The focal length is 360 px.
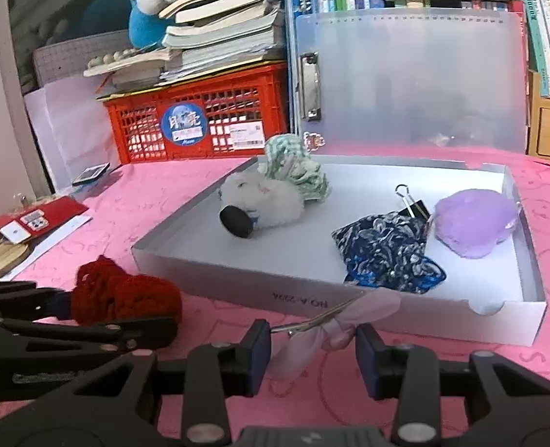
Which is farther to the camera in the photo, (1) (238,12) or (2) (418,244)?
(1) (238,12)

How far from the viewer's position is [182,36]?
0.529 meters

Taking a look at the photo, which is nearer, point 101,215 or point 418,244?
point 418,244

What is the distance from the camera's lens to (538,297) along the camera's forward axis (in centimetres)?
16.7

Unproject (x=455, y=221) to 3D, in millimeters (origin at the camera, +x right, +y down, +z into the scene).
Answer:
(143, -3, 263)

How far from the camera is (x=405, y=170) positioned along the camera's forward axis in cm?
37.8

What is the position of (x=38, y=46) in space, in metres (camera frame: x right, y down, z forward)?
(-0.466, -0.343, 0.527)

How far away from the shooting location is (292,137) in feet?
1.352

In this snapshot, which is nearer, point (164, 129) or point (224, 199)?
point (224, 199)

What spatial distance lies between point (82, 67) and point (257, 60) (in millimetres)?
396

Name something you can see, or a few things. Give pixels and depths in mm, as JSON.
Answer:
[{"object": "box", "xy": [446, 320], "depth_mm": 185}, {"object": "pale pink bow hair clip", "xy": [341, 327], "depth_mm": 136}, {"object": "purple puff", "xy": [477, 224], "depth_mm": 250}, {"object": "green checked scrunchie", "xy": [297, 166], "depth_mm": 369}, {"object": "blue patterned pouch", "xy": [385, 249], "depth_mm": 234}, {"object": "white plush", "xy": [263, 207], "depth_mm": 331}]

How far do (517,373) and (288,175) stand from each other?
12.52 inches

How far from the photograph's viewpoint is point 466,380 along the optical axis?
75 mm

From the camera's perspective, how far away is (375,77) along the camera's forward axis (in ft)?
1.529

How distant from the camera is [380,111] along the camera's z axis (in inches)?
18.95

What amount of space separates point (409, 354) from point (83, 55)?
30.70 inches

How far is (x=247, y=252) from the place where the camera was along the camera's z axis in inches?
12.45

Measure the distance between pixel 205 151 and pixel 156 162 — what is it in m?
0.123
